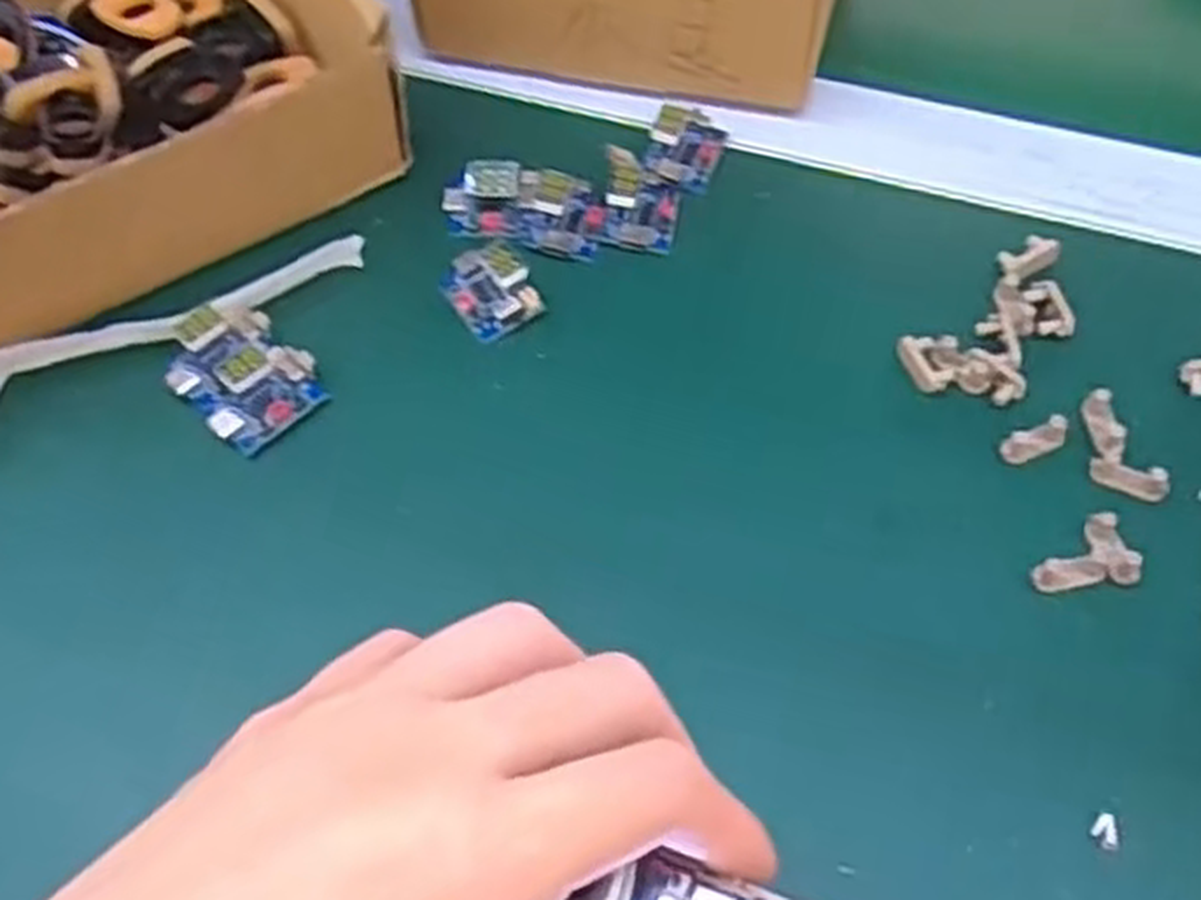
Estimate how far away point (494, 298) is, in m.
0.347
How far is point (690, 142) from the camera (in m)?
0.377
